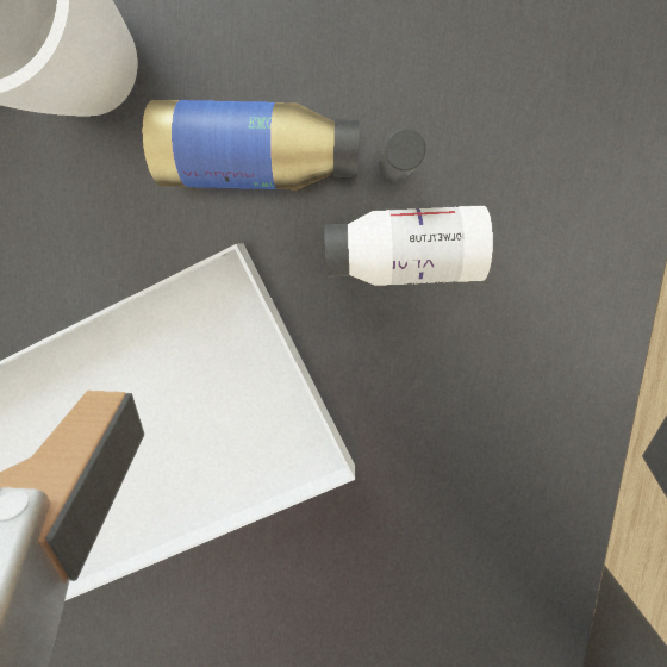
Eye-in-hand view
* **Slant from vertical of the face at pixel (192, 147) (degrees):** 78
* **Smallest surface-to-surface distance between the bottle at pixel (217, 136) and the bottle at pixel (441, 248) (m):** 0.020
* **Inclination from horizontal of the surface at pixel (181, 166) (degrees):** 37
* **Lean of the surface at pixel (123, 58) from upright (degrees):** 10
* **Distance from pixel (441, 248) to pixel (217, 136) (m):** 0.130
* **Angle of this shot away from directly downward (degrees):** 12
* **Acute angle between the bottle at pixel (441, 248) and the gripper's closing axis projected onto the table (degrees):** 5
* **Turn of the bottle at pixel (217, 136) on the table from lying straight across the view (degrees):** 2
